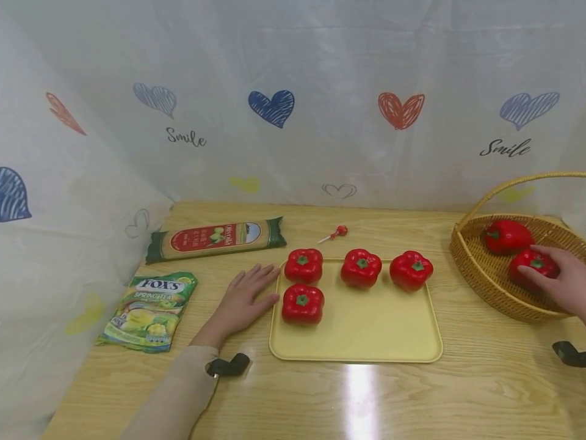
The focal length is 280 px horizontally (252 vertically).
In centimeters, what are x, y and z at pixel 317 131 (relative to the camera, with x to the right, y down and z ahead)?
(4.4, -17.5, 50.4)

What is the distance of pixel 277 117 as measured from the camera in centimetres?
49.9

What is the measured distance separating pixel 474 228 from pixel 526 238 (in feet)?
0.368

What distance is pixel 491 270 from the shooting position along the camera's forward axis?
0.575 meters

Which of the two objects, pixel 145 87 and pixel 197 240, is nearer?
pixel 145 87

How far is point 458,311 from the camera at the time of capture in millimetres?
529

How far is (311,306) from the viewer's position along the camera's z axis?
18.50 inches

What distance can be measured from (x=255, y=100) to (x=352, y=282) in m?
0.394

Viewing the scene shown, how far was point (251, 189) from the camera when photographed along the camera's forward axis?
706mm

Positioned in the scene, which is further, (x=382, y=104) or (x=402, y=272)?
(x=402, y=272)

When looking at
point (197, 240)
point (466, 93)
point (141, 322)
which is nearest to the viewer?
point (466, 93)

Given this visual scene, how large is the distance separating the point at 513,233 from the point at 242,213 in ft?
2.027

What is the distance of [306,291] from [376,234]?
270 mm

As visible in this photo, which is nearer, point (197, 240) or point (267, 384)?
point (267, 384)

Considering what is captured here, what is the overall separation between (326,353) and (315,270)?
15.8 cm

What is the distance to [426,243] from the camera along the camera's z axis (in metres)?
0.645

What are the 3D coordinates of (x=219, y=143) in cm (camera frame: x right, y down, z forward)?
(-14.3, -16.8, 57.7)

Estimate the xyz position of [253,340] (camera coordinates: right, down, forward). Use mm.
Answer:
(-71, 241, 522)

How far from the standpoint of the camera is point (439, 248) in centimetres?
63.6

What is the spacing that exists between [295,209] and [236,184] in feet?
0.523

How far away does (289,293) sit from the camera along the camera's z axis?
0.493 metres

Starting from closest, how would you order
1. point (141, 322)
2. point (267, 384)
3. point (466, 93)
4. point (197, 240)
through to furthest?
point (466, 93) → point (267, 384) → point (141, 322) → point (197, 240)

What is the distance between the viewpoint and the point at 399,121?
18.32 inches
